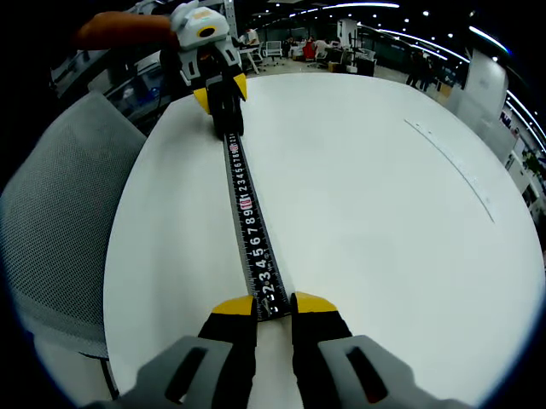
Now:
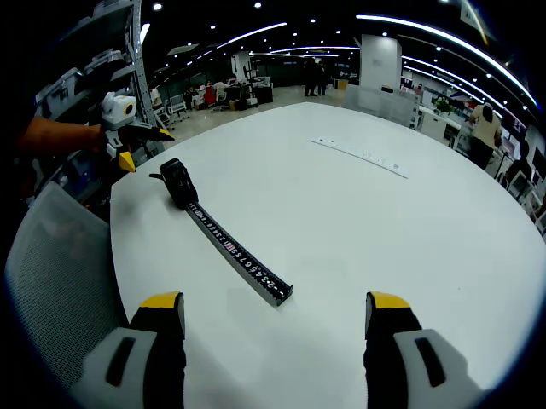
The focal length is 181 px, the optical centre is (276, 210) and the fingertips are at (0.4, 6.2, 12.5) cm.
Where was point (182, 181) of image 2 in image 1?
[226, 104]
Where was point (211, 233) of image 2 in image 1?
[232, 176]
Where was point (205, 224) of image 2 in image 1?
[232, 163]
